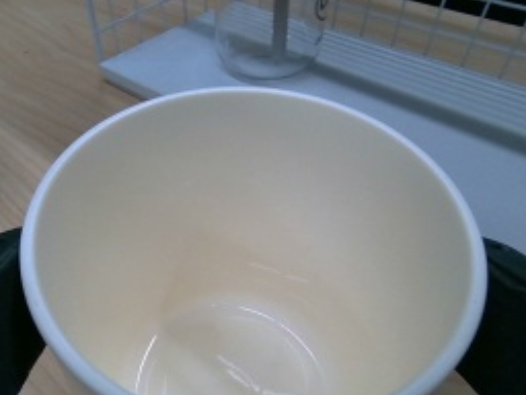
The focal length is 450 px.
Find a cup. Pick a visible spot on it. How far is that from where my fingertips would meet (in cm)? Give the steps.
Where the fingertips would meet: at (237, 260), depth ≈ 11.2 cm
Cup: at (253, 254), depth ≈ 14.1 cm
Ahead = object depth - fingertip depth = 14.1 - 11.2 = 2.9 cm
Right of the fingertips ≈ 0.7 cm
Down from the fingertips ≈ 0.0 cm
Total distance = sqrt(ahead^2 + right^2 + down^2) = sqrt(2.9^2 + 0.7^2 + 0.0^2) = 3.0 cm
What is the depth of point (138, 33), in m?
0.398
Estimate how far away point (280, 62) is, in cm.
28.6
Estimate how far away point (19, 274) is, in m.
0.079
